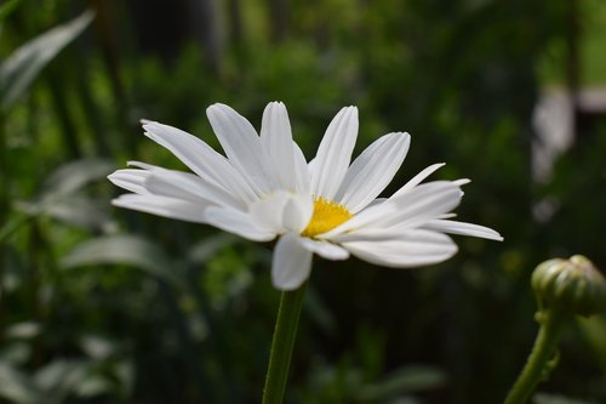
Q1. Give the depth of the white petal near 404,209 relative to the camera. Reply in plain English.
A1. Close to 0.271 m.

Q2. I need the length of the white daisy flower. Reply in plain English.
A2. Approximately 0.077 m.

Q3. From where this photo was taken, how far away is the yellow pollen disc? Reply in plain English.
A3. Around 0.297 m.

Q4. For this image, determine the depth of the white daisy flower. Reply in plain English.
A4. Roughly 0.304 m.

